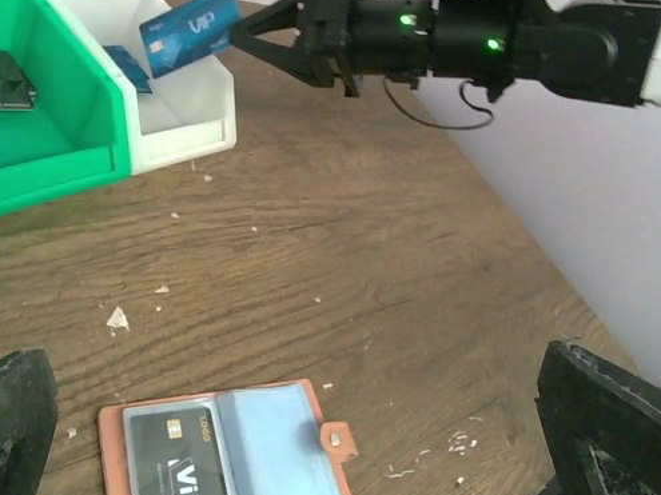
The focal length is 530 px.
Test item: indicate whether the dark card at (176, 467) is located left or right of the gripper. left
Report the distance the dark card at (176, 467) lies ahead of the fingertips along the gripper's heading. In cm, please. approximately 13.6 centimetres
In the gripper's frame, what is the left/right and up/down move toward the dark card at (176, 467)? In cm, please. left 6.9 centimetres, down 20.5 centimetres
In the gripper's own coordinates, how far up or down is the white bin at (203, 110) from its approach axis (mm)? down 71 millimetres
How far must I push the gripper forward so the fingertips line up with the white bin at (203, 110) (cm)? approximately 41.4 centimetres
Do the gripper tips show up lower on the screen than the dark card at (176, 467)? no
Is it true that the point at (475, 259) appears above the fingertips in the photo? yes
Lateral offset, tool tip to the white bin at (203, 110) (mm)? left 87 millimetres
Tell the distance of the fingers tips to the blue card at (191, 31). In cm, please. approximately 35.3 centimetres
